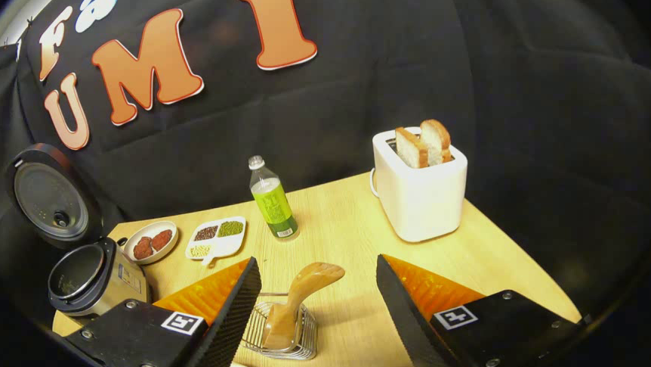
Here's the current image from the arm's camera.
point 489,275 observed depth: 28.2 centimeters.
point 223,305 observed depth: 9.3 centimeters.
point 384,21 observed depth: 48.6 centimeters.
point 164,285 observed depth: 40.9 centimeters.
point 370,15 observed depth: 47.5 centimeters.
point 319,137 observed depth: 65.3 centimeters.
